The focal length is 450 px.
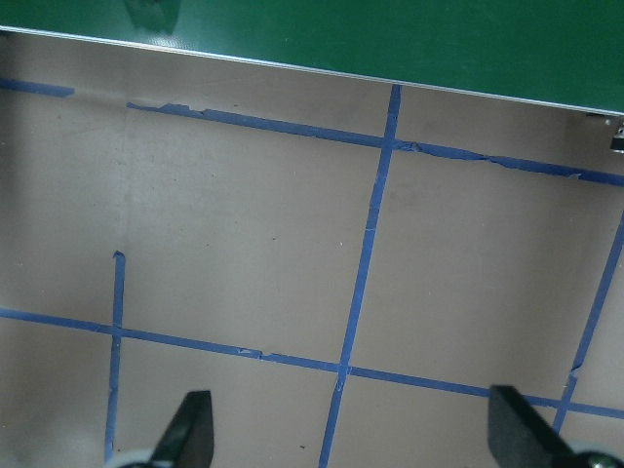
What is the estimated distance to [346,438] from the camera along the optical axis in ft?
1.65

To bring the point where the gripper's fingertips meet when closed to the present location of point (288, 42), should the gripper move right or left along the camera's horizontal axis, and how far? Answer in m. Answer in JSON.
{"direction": "left", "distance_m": 0.031}

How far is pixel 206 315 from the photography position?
47.6 cm

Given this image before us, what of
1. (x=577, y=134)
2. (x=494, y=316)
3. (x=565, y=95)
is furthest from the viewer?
(x=494, y=316)

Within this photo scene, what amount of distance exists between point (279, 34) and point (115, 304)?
0.32m

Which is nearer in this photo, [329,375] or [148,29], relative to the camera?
[148,29]

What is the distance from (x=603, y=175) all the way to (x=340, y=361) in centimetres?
31.3

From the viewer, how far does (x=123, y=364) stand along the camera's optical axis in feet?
1.62

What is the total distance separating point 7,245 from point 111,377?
0.583 feet

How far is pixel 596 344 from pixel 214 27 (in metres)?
0.47

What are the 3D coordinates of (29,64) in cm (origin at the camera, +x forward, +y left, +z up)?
(42.3, 26.7, 15.9)

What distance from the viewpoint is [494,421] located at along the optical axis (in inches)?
5.54

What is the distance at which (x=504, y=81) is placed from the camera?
0.34 meters

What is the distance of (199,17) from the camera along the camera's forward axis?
339mm

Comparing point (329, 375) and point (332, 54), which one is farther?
point (329, 375)

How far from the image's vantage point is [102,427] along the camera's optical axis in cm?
51.6

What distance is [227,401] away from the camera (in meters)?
0.50

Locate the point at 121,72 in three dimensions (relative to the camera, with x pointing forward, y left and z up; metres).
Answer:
(0.421, 0.179, 0.150)

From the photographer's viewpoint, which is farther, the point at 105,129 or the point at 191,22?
the point at 105,129

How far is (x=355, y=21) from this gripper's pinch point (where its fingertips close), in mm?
278

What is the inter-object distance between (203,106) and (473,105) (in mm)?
249

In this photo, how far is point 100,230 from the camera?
0.46 metres

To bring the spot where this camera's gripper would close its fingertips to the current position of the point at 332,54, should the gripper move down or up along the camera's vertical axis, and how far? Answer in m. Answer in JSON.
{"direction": "up", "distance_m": 0.193}

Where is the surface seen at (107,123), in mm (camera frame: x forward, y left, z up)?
(433, 197, 106)

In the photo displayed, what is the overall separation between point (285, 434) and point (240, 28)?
0.41 metres

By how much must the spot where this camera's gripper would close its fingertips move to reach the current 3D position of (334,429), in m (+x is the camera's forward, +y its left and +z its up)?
(0.341, -0.011, -0.158)

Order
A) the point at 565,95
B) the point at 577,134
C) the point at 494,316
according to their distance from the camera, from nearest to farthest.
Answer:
1. the point at 565,95
2. the point at 577,134
3. the point at 494,316
